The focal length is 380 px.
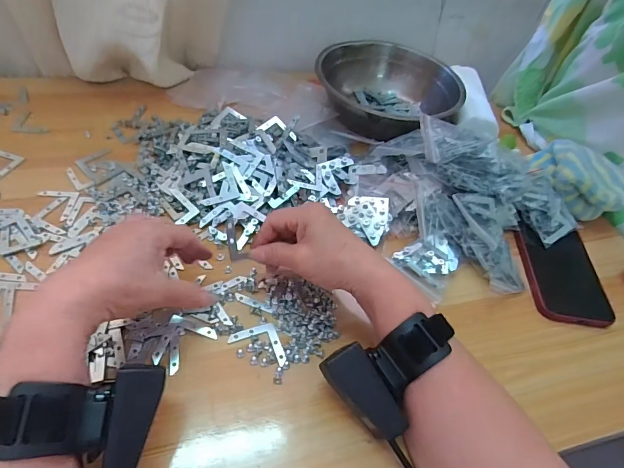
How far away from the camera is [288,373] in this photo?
0.32 m

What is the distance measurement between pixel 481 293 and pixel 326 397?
0.645 feet

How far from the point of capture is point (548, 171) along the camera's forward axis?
493 mm

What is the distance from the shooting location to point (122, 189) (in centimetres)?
43.6

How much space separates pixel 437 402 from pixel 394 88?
0.51m

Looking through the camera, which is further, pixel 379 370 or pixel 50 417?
pixel 379 370

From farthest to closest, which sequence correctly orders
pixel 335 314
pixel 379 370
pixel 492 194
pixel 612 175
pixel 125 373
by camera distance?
pixel 612 175
pixel 492 194
pixel 335 314
pixel 379 370
pixel 125 373

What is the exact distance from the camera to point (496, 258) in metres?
0.41

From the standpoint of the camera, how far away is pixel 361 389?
0.920ft

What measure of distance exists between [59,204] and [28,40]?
268mm

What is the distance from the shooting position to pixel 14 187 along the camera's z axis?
1.402 ft

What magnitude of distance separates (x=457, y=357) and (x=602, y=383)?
0.21m

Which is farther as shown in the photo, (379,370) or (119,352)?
(119,352)

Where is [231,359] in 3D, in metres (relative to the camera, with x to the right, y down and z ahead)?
(-0.069, 0.107, 0.326)

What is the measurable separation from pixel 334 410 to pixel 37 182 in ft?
1.33

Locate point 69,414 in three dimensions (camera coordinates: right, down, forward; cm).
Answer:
(-13.6, 10.1, 21.4)

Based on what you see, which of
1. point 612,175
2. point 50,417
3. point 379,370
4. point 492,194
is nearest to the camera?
point 50,417

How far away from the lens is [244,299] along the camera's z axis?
361mm

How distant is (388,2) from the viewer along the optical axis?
637 mm

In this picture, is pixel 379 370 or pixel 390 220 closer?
pixel 379 370

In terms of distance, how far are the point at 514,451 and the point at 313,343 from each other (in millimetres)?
165

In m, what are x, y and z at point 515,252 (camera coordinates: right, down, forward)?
(0.238, 0.021, 0.448)

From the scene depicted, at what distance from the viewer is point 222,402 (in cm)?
30.3
